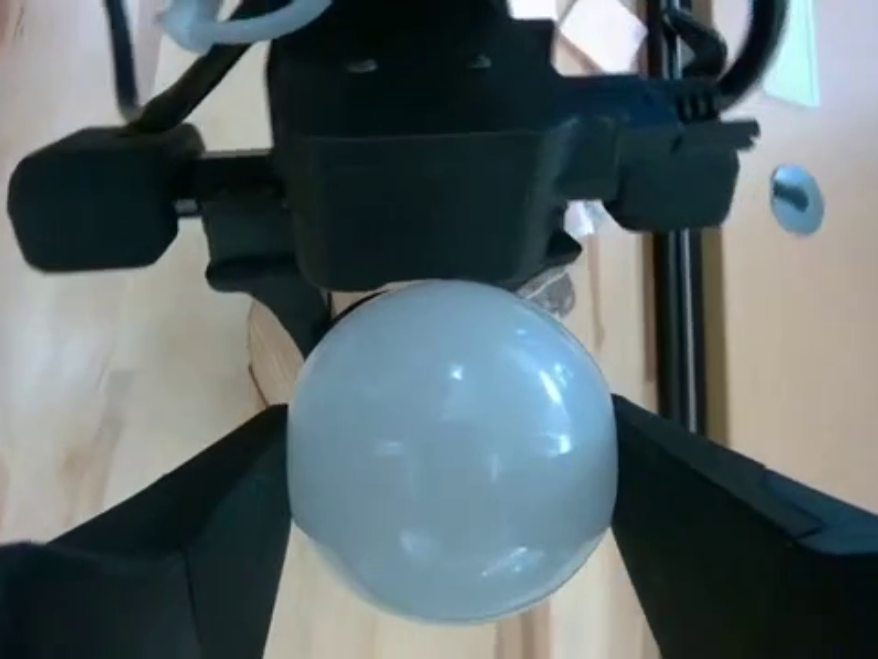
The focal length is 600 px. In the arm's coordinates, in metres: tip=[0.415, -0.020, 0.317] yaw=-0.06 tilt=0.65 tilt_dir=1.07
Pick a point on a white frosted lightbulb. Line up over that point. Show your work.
White frosted lightbulb: at (450, 456)
Spot straight below the gripper: (466, 430)
Offset right in the image ≈ -0.010 m
Offset up in the image ≈ -0.005 m
Image right, in the arm's axes = (cos(yaw), sin(yaw)) = (cos(-0.06), sin(-0.06)) = (0.998, -0.060)
Image up, in the arm's axes = (-sin(yaw), cos(yaw)) = (0.060, 0.998)
Move = offset right × image right + offset up × image up = -0.010 × (0.998, -0.060) + (-0.005) × (0.060, 0.998) = (-0.010, -0.004) m
Goal = tip + move = (0.415, -0.020) + (-0.010, -0.004) = (0.405, -0.024) m
Length of the move = √((-0.010)² + (-0.004)²) = 0.011 m
Lined up already (within 0.02 m)? 0.011 < 0.02, so yes
